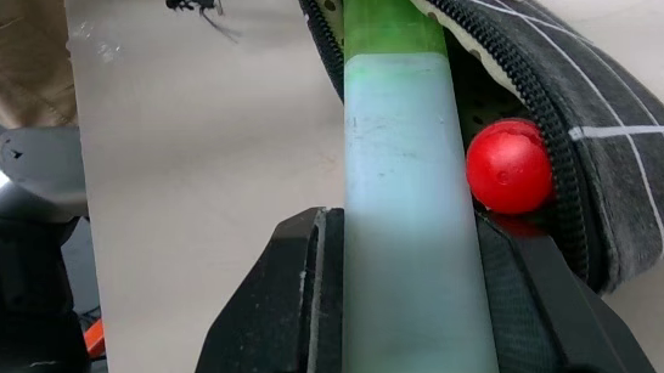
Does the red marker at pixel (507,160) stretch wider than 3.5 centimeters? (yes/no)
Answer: no
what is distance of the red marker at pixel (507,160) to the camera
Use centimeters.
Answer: 9.0 centimeters
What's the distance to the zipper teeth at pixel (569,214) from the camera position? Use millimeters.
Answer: 92 millimeters
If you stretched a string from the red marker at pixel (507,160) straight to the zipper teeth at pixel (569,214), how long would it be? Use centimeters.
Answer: 1.6 centimeters
